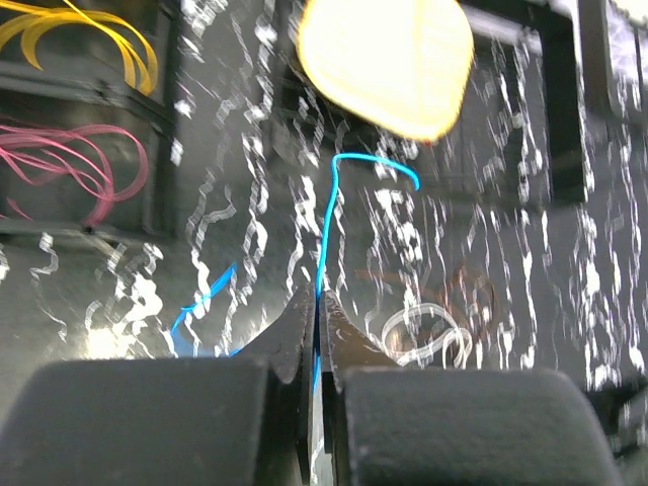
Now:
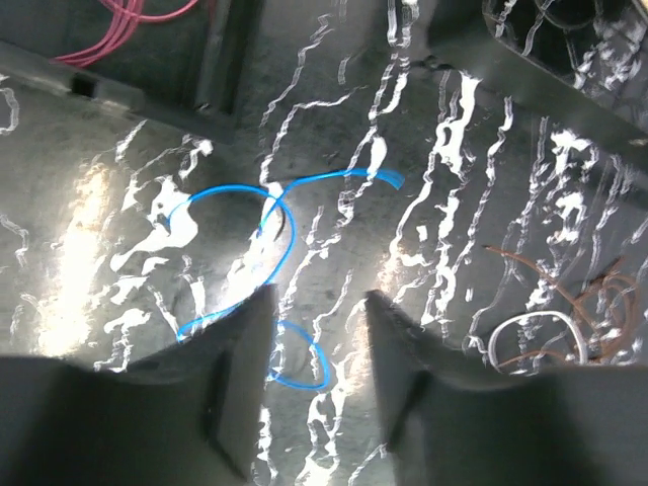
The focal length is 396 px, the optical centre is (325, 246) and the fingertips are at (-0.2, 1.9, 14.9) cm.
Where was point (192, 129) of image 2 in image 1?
[142, 239]
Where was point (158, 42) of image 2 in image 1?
[123, 207]
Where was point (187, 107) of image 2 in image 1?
[138, 230]
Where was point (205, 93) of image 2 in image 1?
[147, 222]
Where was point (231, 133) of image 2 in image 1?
[166, 239]
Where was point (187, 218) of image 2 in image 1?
[155, 296]
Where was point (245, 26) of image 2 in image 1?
[163, 188]
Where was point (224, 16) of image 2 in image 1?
[152, 187]
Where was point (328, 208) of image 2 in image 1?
[239, 271]
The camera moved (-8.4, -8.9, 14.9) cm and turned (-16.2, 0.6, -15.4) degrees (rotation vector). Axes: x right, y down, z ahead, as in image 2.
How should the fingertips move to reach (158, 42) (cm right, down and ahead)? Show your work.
Match in image 1: (123, 207)
Lens distortion: small
Corrected for the turn = (123, 207) rotated by (16.2, -0.6, 15.4) degrees = (134, 28)
Shift in x = 134 - 158 = -24 px
Pixels from centre = 134 - 325 = -191 px
Depth = (focal length * move right - pixels from centre * move ahead) / shift = (396 * (-8.4) - (-191) * 14.9) / (-24) = (-3326.4 - (-2845.9)) / (-24) = -480.5 / (-24) = 20.0 cm
Right of the camera ~ -8.5 cm
Down from the camera ~ -10.5 cm
From the fingertips = (right, down, depth) - fingertips = (-8.5, -10.5, 20.0) - (-0.2, 1.9, 14.9) = (-8.3, -12.4, 5.1) cm
Between the fingers? no
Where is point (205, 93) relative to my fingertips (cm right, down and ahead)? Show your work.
Match in image 1: (147, 222)
Lens distortion: small
Corrected for the turn = (147, 222) rotated by (16.2, -0.6, 15.4) degrees = (157, 53)
Shift in x = 157 - 205 = -48 px
Pixels from centre = 157 - 325 = -168 px
Depth = (focal length * move right - pixels from centre * move ahead) / shift = (396 * (-8.4) - (-168) * 14.9) / (-48) = (-3326.4 - (-2503.2)) / (-48) = -823.2 / (-48) = 17.2 cm
Right of the camera = (x - centre x) * depth / focal length = (205 - 325) * 17.2 / 396 = -5.2 cm
Down from the camera = (y - centre y) * depth / focal length = (93 - 246) * 17.2 / 396 = -6.6 cm
From the fingertips = (right, down, depth) - fingertips = (-5.2, -6.6, 17.2) - (-0.2, 1.9, 14.9) = (-5.0, -8.5, 2.3) cm
Between the fingers? no
